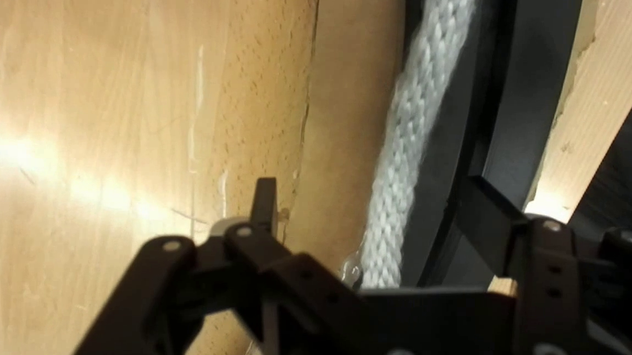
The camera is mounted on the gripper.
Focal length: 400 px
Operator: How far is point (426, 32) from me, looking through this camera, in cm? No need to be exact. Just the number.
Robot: 15
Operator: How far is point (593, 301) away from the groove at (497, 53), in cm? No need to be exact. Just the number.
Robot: 10
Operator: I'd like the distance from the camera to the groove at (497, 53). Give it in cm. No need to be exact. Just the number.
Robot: 17
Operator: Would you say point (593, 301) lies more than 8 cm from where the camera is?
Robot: yes
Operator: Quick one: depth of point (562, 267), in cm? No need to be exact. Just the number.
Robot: 9
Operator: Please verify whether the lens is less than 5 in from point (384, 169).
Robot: no
